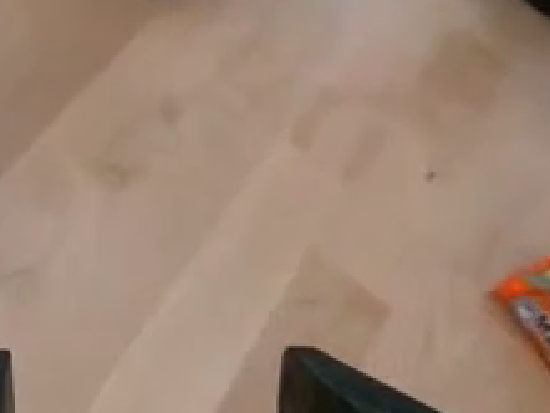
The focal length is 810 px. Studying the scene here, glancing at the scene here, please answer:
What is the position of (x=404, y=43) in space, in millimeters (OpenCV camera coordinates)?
(73, -97, 520)

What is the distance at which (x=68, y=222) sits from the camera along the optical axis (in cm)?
35.8

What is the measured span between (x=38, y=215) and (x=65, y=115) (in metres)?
0.059

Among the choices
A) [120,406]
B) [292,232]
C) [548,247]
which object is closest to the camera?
[120,406]

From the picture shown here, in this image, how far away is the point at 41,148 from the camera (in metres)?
0.370

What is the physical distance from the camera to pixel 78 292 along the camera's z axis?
13.51 inches

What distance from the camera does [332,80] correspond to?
478 mm

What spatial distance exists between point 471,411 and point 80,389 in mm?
191

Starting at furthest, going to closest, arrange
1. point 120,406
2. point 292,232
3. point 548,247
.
point 548,247
point 292,232
point 120,406

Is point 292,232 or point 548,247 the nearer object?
point 292,232

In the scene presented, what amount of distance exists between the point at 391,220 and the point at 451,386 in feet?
0.295

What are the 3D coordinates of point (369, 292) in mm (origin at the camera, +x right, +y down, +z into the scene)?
(44, 43, 417)

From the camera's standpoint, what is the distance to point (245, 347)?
36.9 centimetres

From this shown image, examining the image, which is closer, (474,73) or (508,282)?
(508,282)

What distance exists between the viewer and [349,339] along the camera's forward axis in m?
0.397

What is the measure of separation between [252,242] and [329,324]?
0.053 meters

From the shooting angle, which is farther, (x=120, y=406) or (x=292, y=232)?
(x=292, y=232)

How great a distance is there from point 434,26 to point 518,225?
13.8 centimetres

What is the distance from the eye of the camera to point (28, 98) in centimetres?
38.1

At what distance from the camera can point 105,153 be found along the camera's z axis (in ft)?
1.266

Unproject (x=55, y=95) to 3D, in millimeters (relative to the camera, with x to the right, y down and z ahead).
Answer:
(-107, -55, 388)

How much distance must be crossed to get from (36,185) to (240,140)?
115 millimetres

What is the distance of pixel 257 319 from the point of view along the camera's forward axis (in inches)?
14.91
